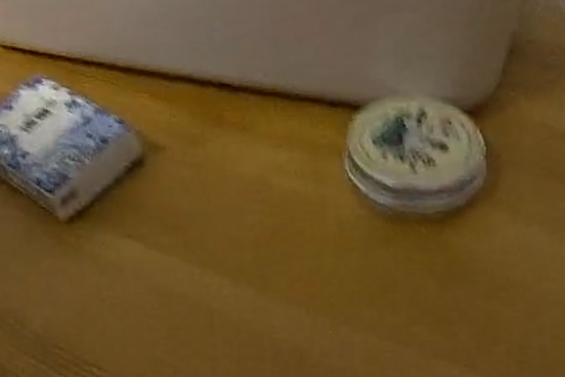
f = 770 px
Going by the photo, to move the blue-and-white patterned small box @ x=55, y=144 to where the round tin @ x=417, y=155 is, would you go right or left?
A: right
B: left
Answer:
A
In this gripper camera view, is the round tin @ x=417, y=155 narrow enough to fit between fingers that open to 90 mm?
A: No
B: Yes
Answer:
B
